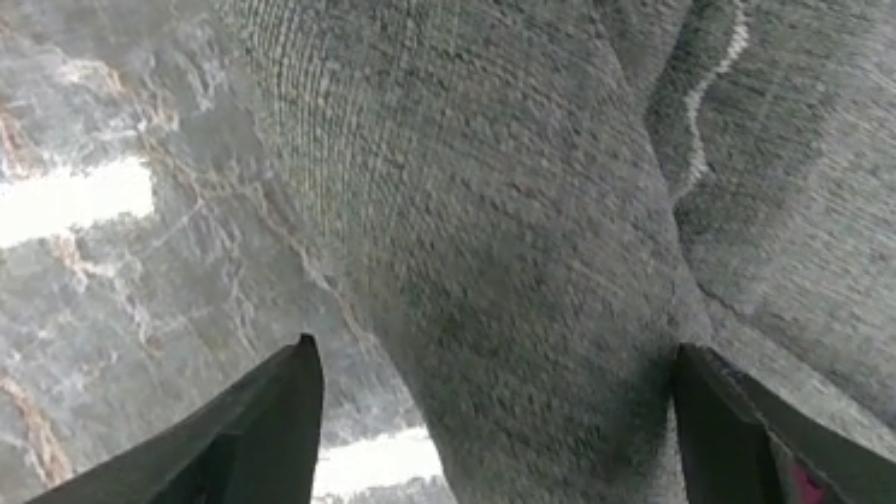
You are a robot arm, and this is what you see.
The gap between the jaw tips and the cloth near x=820, y=37 is about 7.9 cm.
